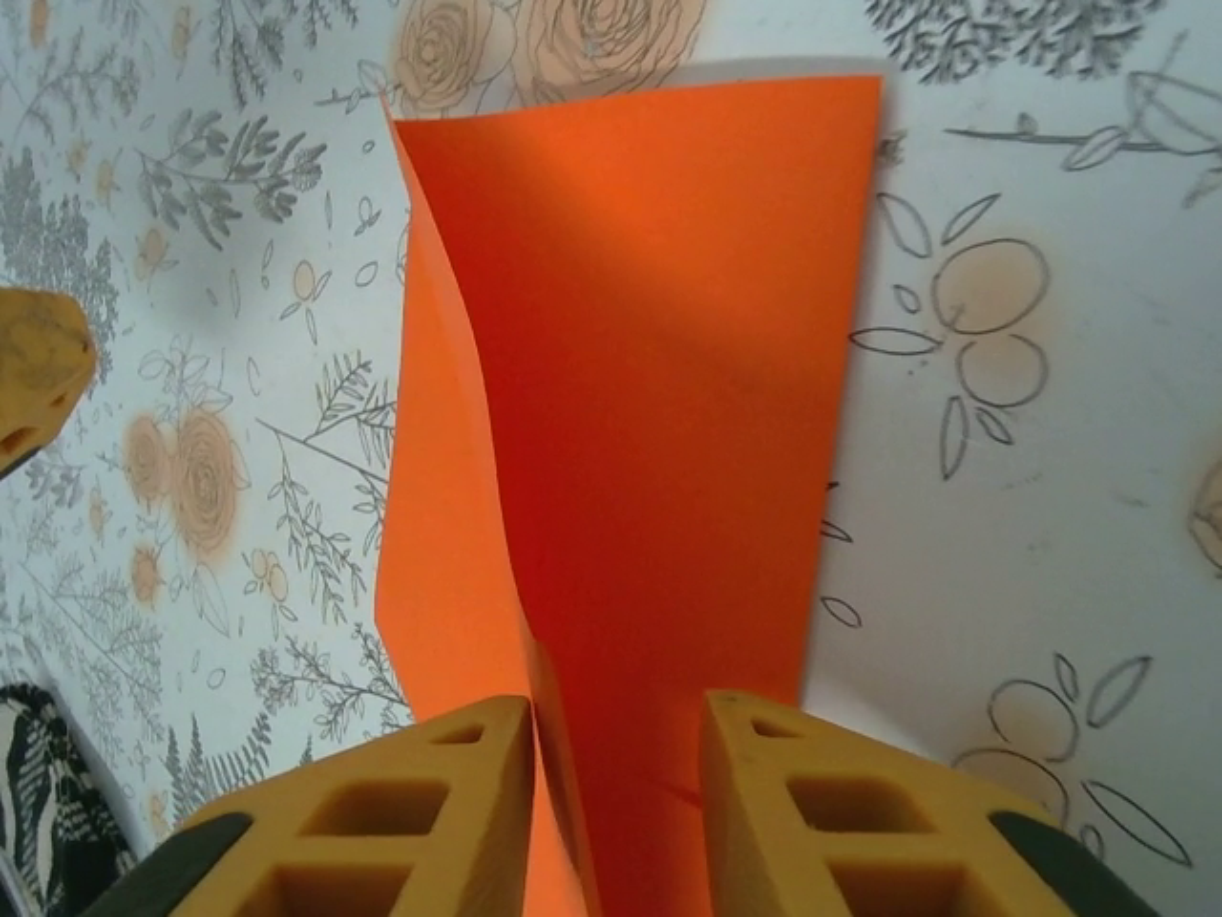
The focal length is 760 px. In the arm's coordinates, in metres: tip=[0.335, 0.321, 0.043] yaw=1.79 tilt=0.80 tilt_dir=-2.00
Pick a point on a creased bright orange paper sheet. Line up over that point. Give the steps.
Creased bright orange paper sheet: at (634, 262)
Spot straight below the gripper: (718, 684)
Error right in the picture ≈ -0.012 m
Error up in the picture ≈ 0.063 m
Picture right, in the arm's axes = (cos(yaw), sin(yaw)) = (cos(1.79), sin(1.79)) = (-0.217, 0.976)
Picture up, in the arm's axes = (-sin(yaw), cos(yaw)) = (-0.976, -0.217)
Move = error right × picture right + error up × picture up = -0.012 × (-0.217, 0.976) + 0.063 × (-0.976, -0.217) = (-0.059, -0.025) m
Goal = tip + move = (0.335, 0.321) + (-0.059, -0.025) = (0.276, 0.296) m
Distance to move = √((-0.059)² + (-0.025)²) = 0.064 m
Lined up before the move (within 0.02 m)? 0.064 ≥ 0.02, so no
